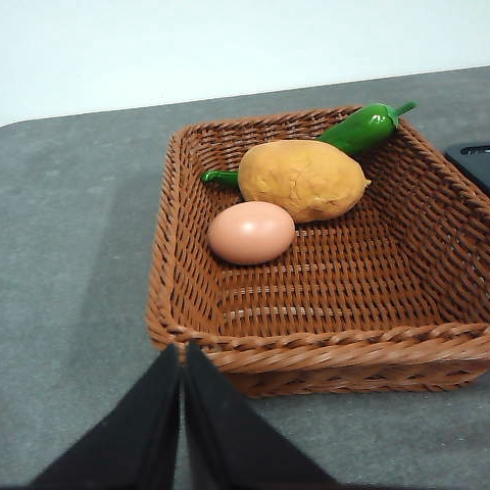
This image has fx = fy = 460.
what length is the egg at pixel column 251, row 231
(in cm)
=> Approximately 6.0 cm
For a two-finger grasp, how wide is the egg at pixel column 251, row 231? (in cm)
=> Approximately 4.2 cm
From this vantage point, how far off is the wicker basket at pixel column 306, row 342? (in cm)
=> Approximately 19.4 cm
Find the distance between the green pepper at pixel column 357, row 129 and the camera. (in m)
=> Approximately 0.369 m
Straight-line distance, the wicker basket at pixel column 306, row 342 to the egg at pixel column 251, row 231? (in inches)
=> Approximately 4.8 in
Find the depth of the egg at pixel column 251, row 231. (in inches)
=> Approximately 12.0 in
